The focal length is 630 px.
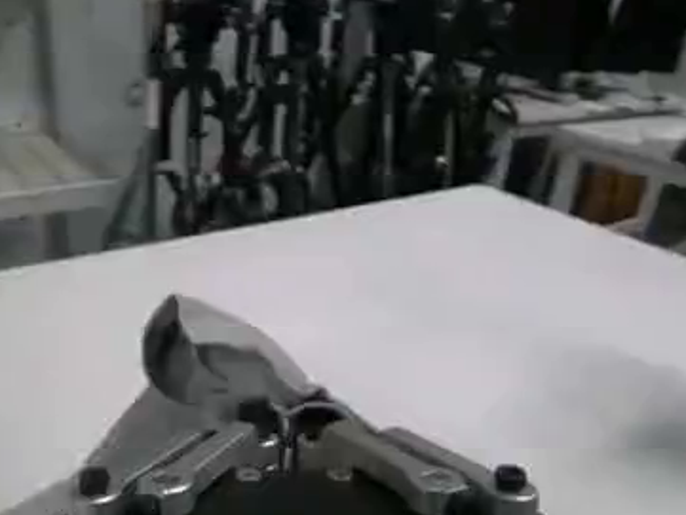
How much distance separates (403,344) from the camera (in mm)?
544

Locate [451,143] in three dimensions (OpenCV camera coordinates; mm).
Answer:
(271, -293, 1678)

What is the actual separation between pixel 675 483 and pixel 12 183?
93.7cm

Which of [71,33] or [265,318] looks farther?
[71,33]

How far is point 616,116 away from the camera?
1978mm

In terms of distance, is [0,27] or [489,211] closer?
[489,211]

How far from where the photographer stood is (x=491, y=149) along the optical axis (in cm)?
176.6

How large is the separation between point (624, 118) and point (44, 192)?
5.489ft

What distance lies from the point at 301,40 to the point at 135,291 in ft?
3.115

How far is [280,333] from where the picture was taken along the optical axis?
53.1cm

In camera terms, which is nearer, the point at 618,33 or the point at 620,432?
the point at 620,432

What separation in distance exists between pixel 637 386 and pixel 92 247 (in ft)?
3.969

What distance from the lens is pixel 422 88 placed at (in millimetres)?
1613

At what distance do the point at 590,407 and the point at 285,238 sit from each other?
1.164 ft

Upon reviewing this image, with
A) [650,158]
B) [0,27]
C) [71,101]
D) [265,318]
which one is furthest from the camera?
[650,158]

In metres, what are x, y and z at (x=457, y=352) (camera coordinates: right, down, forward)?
(0.093, 0.080, 0.548)

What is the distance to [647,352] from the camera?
60.5 centimetres

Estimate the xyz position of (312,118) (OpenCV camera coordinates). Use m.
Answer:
(-0.079, -0.340, 1.549)

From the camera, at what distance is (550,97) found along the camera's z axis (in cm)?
214.7

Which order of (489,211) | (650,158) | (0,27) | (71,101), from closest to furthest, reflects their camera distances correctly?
(489,211)
(0,27)
(71,101)
(650,158)

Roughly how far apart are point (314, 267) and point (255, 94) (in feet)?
2.333

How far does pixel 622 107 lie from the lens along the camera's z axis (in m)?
2.154

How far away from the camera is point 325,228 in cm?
76.0
